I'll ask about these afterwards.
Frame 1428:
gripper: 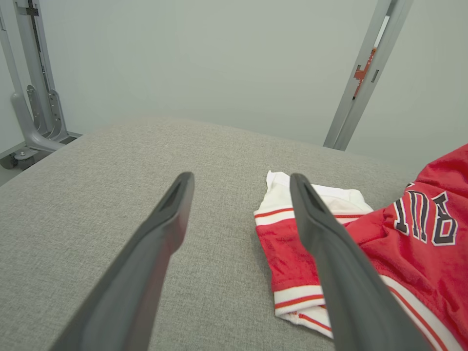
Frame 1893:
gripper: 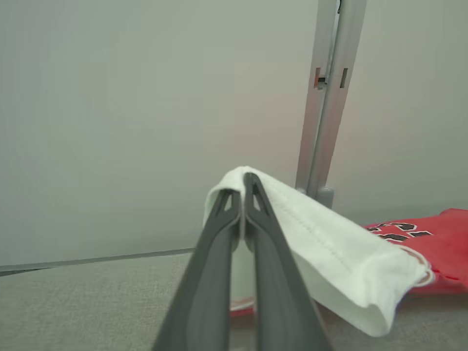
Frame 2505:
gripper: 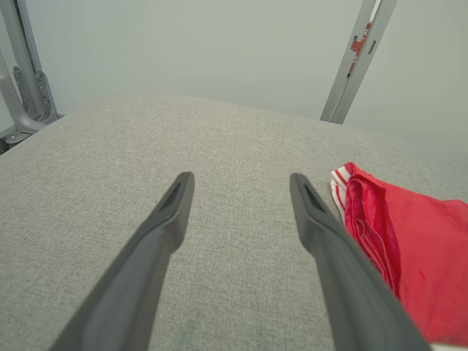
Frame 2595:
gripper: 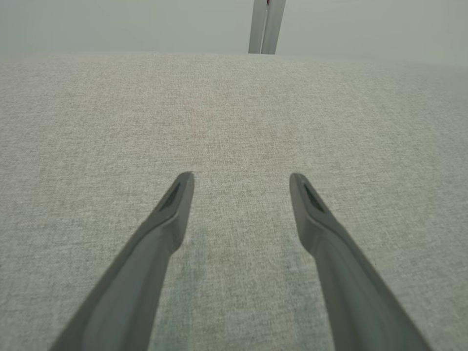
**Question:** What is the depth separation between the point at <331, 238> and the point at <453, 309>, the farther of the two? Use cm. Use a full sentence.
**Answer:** The front-to-back separation from the point at <331, 238> back to the point at <453, 309> is 4.3 cm.

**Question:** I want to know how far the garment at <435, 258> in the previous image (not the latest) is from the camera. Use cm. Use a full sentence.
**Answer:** The distance between the lens and the garment at <435, 258> in the previous image (not the latest) is 18.1 cm.

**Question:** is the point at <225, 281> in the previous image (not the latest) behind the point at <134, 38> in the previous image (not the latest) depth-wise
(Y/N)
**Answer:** N

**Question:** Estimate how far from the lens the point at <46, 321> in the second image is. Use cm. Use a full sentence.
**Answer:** The point at <46, 321> in the second image has a depth from the camera of 19.4 cm.

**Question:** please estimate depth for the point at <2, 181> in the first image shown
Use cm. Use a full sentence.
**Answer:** Along the camera's viewing axis, the point at <2, 181> in the first image shown is 77.9 cm out.

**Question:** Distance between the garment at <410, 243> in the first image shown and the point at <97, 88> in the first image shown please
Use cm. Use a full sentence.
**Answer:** The garment at <410, 243> in the first image shown and the point at <97, 88> in the first image shown sit about 94.1 cm from each other.

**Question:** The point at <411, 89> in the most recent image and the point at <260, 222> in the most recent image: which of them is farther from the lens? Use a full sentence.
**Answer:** For the point at <411, 89> in the most recent image versus the point at <260, 222> in the most recent image, the deeper object is the point at <411, 89> in the most recent image.

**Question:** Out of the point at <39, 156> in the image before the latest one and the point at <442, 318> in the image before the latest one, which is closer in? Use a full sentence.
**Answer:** Out of the point at <39, 156> in the image before the latest one and the point at <442, 318> in the image before the latest one, closest to the camera is the point at <442, 318> in the image before the latest one.

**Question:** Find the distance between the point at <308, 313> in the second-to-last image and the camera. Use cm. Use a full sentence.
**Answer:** The point at <308, 313> in the second-to-last image is at a depth of 17.6 cm.

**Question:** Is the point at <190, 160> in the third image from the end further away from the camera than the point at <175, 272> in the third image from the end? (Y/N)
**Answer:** Y

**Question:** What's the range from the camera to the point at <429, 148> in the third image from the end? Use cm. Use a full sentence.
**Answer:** The image puts the point at <429, 148> in the third image from the end at a depth of 50.3 cm.

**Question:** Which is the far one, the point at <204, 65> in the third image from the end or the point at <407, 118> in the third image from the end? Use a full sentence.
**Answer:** Of the two, the point at <204, 65> in the third image from the end and the point at <407, 118> in the third image from the end, the farther is the point at <407, 118> in the third image from the end.

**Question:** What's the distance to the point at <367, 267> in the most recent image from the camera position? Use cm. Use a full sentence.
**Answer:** From the look of it, the point at <367, 267> in the most recent image is 6.4 cm from the camera.

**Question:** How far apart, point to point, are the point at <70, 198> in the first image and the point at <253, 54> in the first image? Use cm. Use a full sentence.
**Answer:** Between the point at <70, 198> in the first image and the point at <253, 54> in the first image, the distance is 60.1 cm.

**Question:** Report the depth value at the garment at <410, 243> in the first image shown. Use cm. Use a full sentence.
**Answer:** From the look of it, the garment at <410, 243> in the first image shown is 21.3 cm from the camera.

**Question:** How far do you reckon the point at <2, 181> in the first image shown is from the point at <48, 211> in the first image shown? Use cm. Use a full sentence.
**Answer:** The Euclidean distance from the point at <2, 181> in the first image shown to the point at <48, 211> in the first image shown measures 80.0 cm.

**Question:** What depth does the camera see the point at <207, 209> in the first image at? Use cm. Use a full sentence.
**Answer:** The camera sees the point at <207, 209> in the first image at a depth of 26.8 cm.

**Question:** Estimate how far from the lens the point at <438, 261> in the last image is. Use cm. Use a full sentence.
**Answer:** From where the picture was taken, the point at <438, 261> in the last image is about 13.0 cm away.

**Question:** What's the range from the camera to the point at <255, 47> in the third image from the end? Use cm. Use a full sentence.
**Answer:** The camera is separated from the point at <255, 47> in the third image from the end by 37.3 cm.

